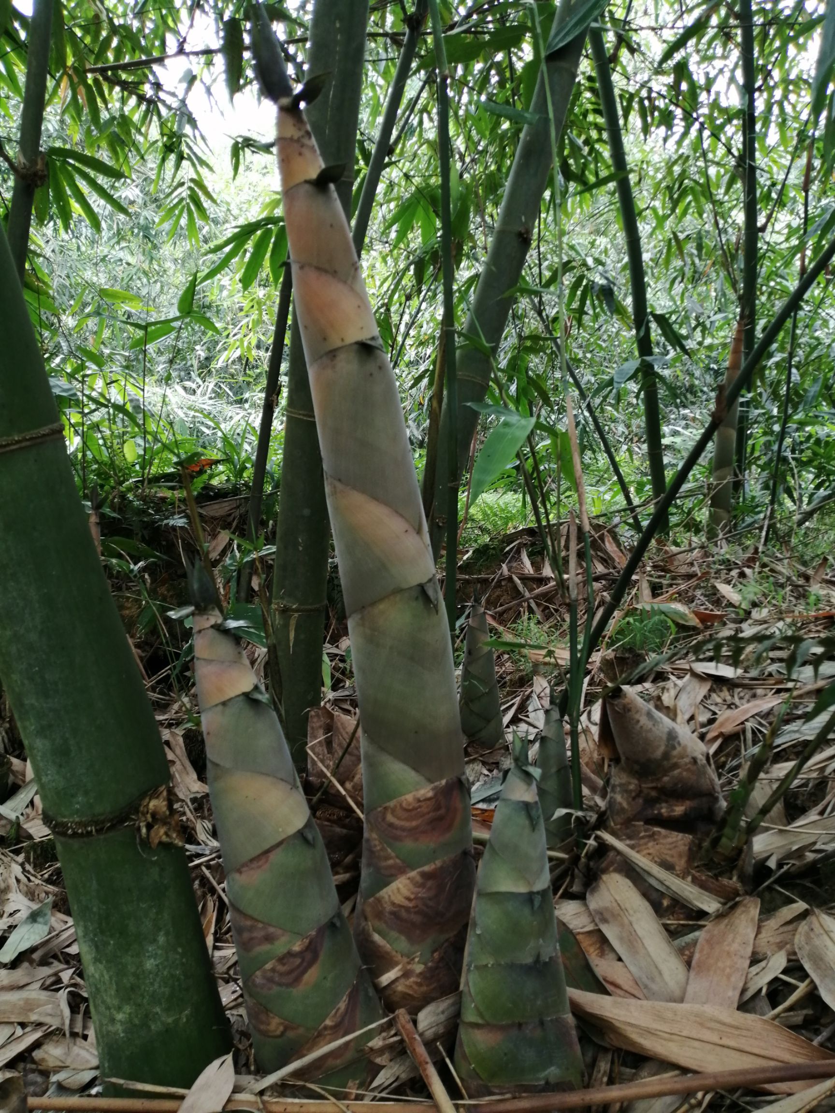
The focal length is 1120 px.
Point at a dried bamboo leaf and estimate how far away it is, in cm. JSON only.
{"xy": [638, 937], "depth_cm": 133.4}
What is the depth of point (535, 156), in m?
1.68
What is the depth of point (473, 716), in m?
1.85
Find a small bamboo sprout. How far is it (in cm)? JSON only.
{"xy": [381, 592], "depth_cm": 120.1}
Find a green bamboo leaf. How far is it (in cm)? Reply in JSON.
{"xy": [499, 452], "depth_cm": 123.8}
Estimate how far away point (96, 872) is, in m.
1.16
